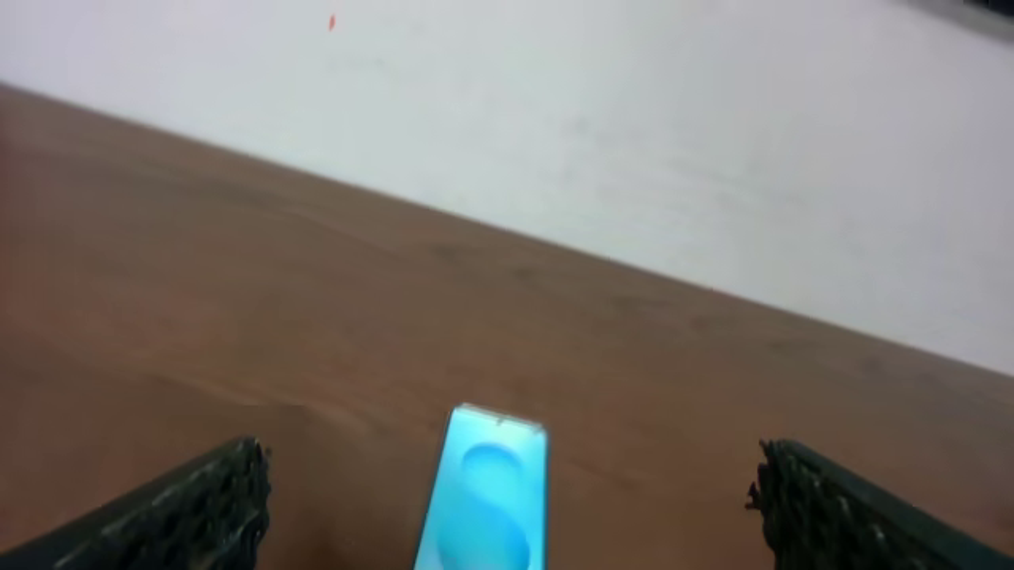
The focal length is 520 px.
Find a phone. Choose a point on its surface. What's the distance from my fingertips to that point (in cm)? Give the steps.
Where the fingertips would meet: at (505, 468), depth ~ 9.5 cm
Phone: at (484, 528), depth ~ 28.4 cm
Ahead = object depth - fingertip depth = 28.4 - 9.5 = 18.9 cm
Right of the fingertips ~ -1.4 cm
Down from the fingertips ~ 10.0 cm
Straight-line distance = sqrt(ahead**2 + right**2 + down**2) = sqrt(18.9**2 + (-1.4)**2 + 10.0**2) = 21.4 cm
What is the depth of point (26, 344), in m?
0.298
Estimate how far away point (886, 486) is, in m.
0.435
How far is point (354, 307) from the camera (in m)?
0.418
